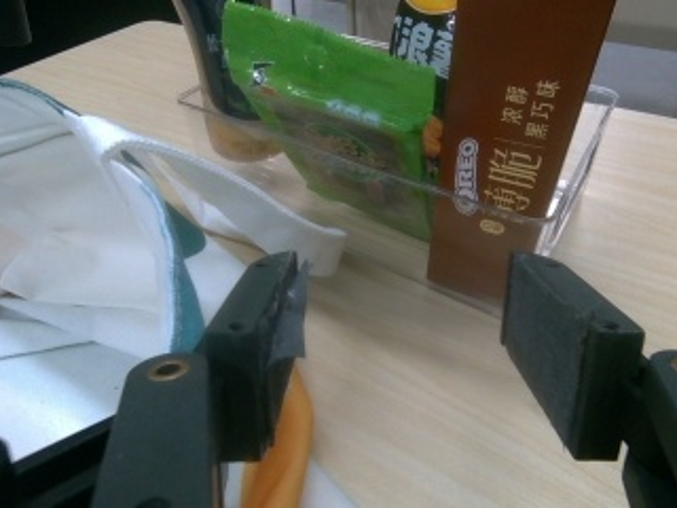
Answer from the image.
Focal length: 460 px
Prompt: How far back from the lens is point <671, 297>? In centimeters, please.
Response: 26.5

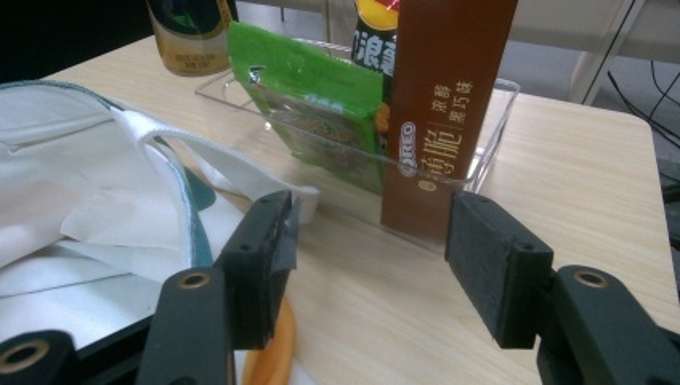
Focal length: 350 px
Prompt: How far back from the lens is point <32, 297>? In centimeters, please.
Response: 24.8

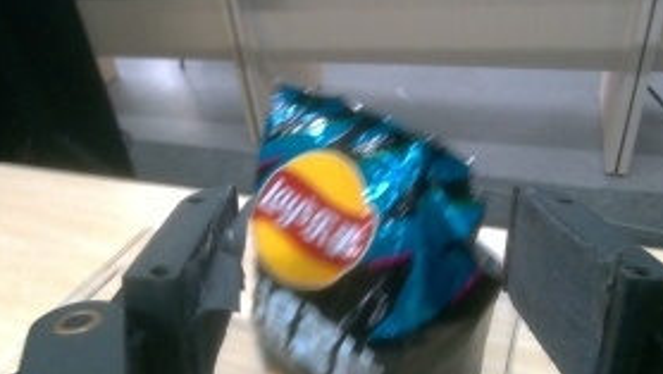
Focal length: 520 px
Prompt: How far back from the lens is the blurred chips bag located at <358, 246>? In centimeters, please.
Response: 19.9

